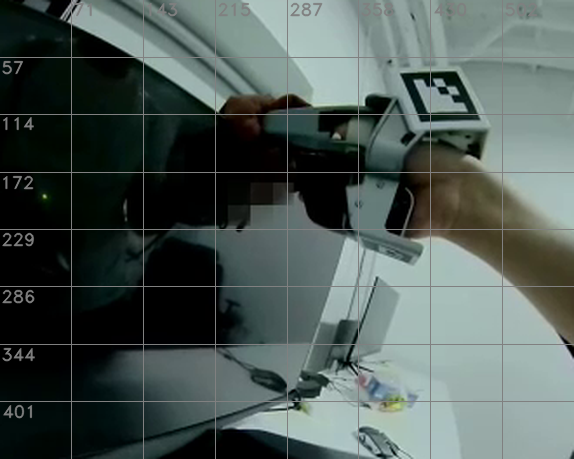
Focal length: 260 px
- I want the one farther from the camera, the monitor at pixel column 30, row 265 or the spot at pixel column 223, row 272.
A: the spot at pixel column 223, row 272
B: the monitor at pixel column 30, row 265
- A: the spot at pixel column 223, row 272
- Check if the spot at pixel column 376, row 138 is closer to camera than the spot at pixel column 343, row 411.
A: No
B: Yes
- B: Yes
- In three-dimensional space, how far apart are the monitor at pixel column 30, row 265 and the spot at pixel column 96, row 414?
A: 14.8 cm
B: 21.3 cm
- A: 14.8 cm
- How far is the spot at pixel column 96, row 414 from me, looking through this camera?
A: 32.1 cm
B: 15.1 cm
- B: 15.1 cm
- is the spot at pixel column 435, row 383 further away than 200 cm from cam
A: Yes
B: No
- B: No
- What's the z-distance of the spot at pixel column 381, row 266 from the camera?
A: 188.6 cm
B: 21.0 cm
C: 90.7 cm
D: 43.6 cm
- A: 188.6 cm
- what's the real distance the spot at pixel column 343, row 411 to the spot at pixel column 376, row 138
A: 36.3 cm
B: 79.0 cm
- B: 79.0 cm
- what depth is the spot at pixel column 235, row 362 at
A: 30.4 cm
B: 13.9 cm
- A: 30.4 cm
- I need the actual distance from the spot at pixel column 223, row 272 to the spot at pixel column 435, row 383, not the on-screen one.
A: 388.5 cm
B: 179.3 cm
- B: 179.3 cm
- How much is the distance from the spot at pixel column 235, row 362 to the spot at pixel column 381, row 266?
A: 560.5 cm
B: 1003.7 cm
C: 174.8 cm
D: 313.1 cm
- C: 174.8 cm
